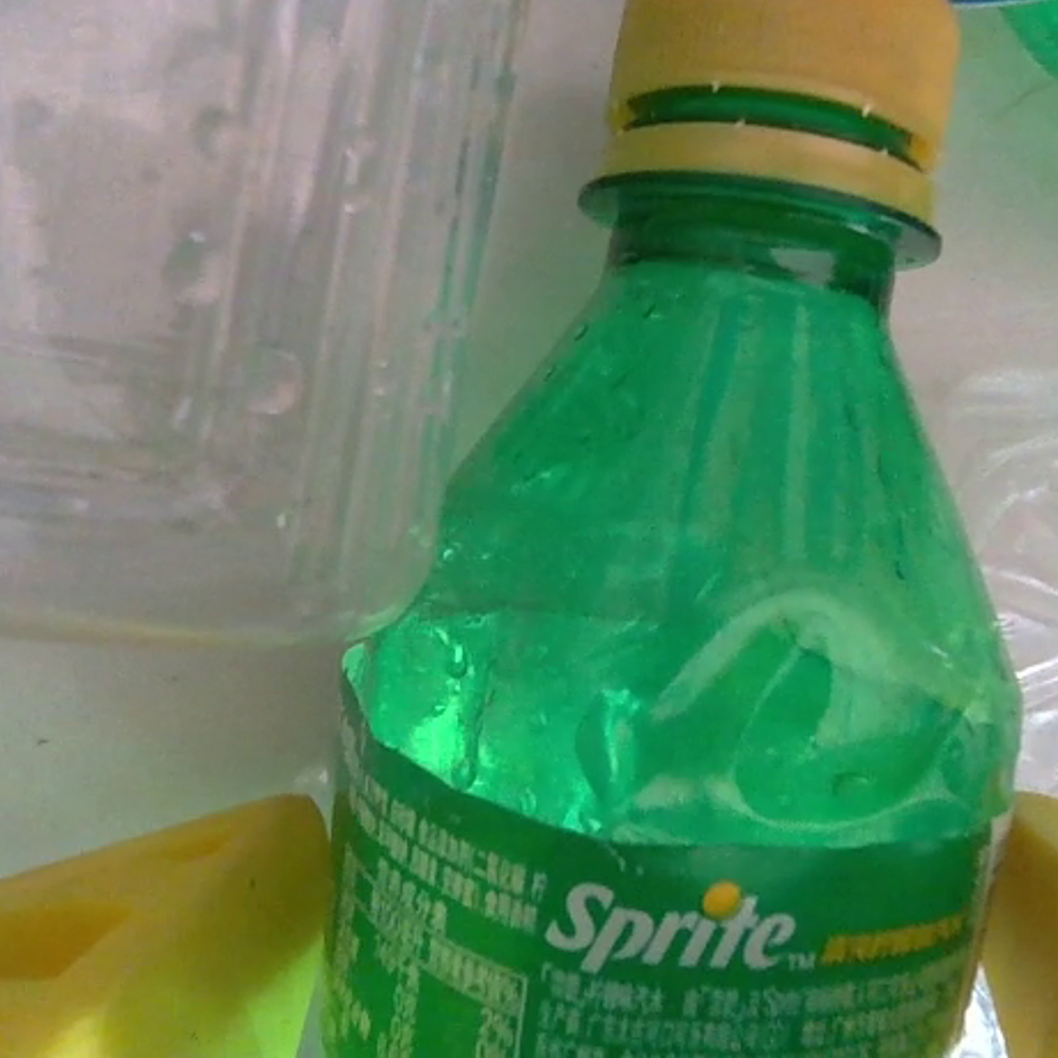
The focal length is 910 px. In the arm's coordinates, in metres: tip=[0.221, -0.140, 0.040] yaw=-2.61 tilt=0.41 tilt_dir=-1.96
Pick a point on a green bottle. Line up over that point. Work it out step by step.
Green bottle: pixel (679, 757)
Going straight down, the gripper lands at: (646, 841)
Gap right in the image ≈ -0.007 m (measured in the arm's xy plane; from this camera angle, the point appears right of the landing spot)
Gap up in the image ≈ 0.022 m
Image right, in the arm's axes = (cos(yaw), sin(yaw)) = (cos(-2.61), sin(-2.61)) = (-0.862, -0.507)
Image up, in the arm's axes = (-sin(yaw), cos(yaw)) = (0.507, -0.862)
Move = gap right · image right + gap up · image up = -0.007 · (-0.862, -0.507) + 0.022 · (0.507, -0.862) = (0.017, -0.015) m
Target = tip + move = (0.221, -0.140) + (0.017, -0.015) = (0.238, -0.155) m
Distance to move = √(0.017² + (-0.015)²) = 0.023 m
Lined up before the move (within 0.02 m)? 0.023 ≥ 0.02, so no
